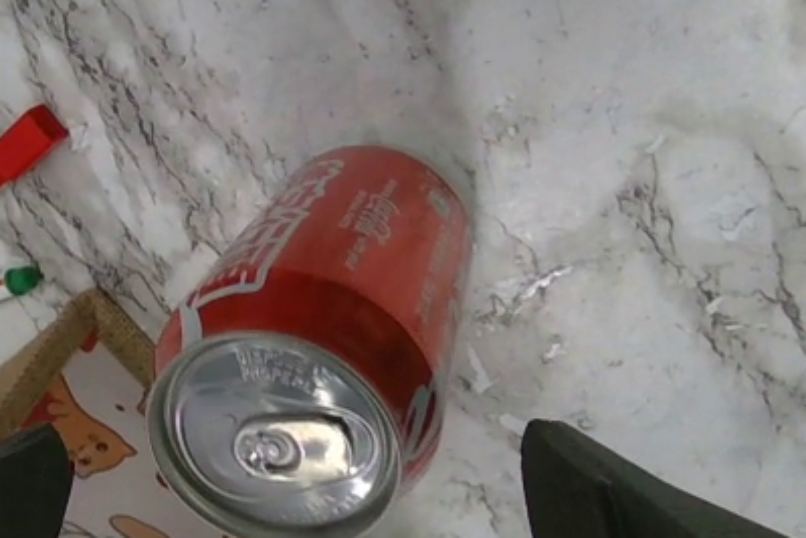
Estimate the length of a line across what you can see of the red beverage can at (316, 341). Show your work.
True span ≈ 6.0 cm
Edges: (221, 259), (436, 444)
Span in the image = √((436 − 221)² + (444 − 259)²) = 284 px
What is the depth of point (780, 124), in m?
0.21
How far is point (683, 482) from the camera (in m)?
0.28
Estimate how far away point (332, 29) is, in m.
0.23
